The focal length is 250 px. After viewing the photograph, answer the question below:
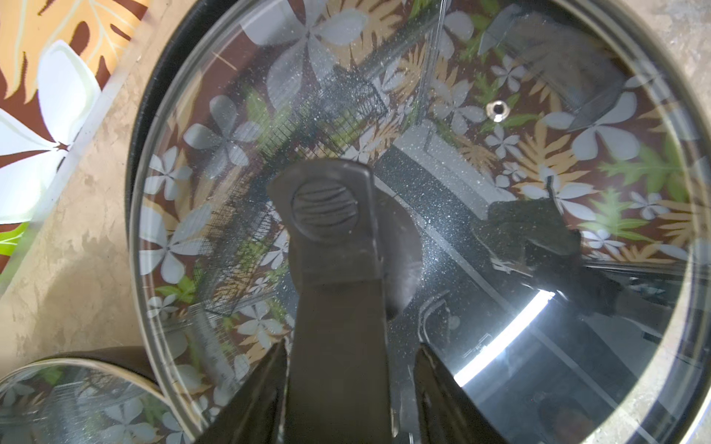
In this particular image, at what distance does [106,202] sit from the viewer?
0.277 meters

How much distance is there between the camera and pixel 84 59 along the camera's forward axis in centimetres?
26.3

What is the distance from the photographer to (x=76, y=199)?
11.23 inches

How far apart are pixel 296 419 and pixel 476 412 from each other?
4.8cm

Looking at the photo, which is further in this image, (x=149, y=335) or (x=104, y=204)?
(x=104, y=204)

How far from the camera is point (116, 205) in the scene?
0.275 metres

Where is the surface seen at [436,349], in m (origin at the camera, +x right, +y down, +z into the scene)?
(0.064, 0.095, 0.192)

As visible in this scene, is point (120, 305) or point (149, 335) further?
point (120, 305)

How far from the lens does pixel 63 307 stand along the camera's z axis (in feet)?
0.978

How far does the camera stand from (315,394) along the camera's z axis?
7.0 centimetres

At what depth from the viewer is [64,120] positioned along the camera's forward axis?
0.936 feet

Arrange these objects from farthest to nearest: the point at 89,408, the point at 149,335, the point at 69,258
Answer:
the point at 69,258, the point at 89,408, the point at 149,335

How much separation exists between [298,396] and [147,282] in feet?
0.461

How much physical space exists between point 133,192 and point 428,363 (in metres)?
0.181

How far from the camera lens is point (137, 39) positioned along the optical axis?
0.905 feet

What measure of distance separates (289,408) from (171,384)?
137mm

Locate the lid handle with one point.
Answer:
(331, 207)

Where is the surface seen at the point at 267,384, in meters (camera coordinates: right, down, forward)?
(-0.025, 0.045, 0.072)
